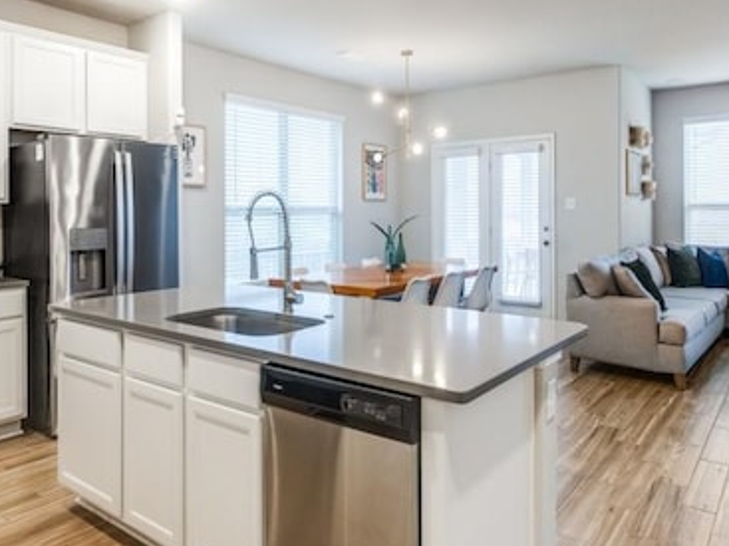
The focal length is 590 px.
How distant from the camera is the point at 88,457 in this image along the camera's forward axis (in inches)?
105

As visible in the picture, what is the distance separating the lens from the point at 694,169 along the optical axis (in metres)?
6.71

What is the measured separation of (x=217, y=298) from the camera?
113 inches

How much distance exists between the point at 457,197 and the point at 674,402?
3.57m

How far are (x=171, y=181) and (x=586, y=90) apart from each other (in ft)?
13.7

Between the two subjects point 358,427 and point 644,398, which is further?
point 644,398

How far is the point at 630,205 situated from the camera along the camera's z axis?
6117mm

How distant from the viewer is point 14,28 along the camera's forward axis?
357cm

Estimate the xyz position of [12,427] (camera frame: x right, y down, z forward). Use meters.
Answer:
(-2.09, 0.90, 3.82)

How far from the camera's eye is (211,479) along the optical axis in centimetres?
210

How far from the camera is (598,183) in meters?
5.87

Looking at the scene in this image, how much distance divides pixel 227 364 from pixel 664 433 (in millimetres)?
2790

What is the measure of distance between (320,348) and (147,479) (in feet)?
3.24

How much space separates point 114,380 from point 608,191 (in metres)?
4.95

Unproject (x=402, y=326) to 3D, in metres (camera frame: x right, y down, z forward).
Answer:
(0.14, 0.19, 2.19)

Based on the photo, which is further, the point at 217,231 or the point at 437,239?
the point at 437,239

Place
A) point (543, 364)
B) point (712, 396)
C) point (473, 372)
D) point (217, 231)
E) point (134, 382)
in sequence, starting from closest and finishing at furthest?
point (473, 372)
point (543, 364)
point (134, 382)
point (712, 396)
point (217, 231)

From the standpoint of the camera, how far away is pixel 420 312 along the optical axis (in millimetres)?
2470

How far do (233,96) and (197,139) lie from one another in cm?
59

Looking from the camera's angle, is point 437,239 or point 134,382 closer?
point 134,382

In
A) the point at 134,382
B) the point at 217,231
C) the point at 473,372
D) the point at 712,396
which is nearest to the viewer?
the point at 473,372

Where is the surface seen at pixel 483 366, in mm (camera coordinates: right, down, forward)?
(324, 244, 1619)

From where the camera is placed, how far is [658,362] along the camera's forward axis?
4.41m
